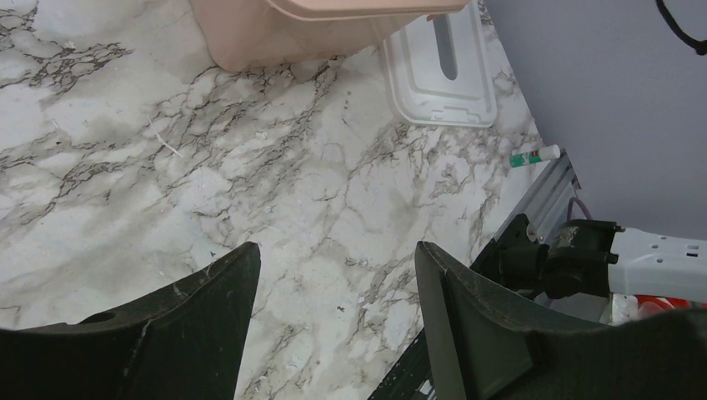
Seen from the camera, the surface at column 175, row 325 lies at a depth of 75mm.
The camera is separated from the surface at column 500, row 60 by 611mm.
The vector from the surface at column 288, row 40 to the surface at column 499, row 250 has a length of 405mm.
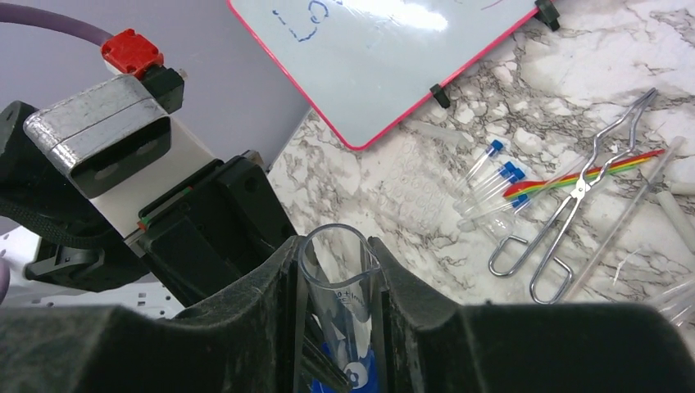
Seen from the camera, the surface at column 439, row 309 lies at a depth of 74mm.
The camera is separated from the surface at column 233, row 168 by 183mm.
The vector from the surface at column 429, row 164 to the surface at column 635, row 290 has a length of 257mm.
